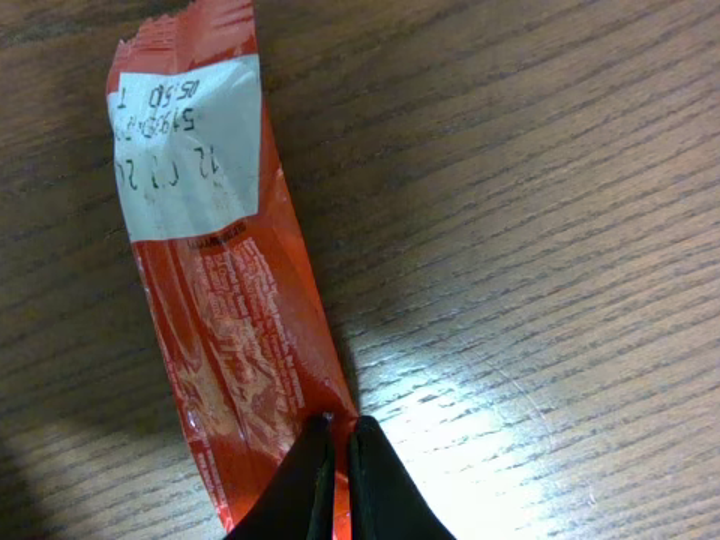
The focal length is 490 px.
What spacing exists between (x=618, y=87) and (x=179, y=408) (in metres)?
0.10

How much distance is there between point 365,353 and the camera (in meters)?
0.10

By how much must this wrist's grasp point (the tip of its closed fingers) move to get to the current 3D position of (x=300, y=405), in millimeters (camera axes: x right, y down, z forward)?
(-5, -10, -9)

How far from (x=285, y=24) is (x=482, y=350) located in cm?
7.1

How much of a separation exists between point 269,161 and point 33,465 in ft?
0.26

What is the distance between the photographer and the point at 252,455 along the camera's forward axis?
8.7 cm

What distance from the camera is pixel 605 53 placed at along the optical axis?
90 mm

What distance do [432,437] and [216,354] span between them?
0.163 ft

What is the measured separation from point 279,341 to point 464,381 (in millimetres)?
41

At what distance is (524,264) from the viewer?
97mm

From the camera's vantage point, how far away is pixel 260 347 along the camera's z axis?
0.269 feet

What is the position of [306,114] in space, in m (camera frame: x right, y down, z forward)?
(-0.010, -0.027, 0.086)

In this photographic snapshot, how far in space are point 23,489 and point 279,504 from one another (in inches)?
2.69

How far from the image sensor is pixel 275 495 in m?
0.06

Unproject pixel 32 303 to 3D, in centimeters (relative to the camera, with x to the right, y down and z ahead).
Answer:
(-6.1, 0.6, 8.7)

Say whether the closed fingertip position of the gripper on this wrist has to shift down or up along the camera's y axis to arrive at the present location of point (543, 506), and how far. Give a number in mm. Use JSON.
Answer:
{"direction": "down", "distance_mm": 19}

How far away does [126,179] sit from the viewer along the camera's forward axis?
0.239 ft

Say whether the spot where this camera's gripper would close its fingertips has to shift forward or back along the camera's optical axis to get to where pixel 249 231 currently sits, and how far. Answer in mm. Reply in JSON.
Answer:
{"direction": "back", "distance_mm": 18}

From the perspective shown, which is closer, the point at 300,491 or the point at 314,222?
the point at 300,491

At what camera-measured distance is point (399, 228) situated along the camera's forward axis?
3.63 inches

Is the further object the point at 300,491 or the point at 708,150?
the point at 708,150

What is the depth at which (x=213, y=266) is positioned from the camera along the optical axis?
7.7 centimetres

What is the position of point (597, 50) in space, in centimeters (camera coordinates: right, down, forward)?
(4.3, -4.0, 9.0)

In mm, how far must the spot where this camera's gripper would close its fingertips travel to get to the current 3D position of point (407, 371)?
21
